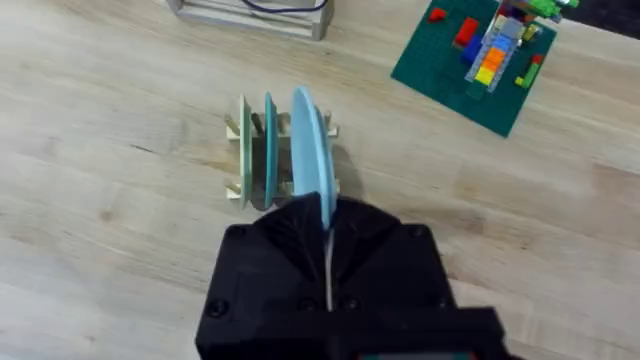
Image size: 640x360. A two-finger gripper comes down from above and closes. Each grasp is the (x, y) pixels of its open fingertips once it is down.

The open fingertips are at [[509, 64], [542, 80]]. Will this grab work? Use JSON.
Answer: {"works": true}

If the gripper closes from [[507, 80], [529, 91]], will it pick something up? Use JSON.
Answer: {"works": true}

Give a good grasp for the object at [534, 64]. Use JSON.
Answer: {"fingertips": [[515, 63], [538, 77]]}

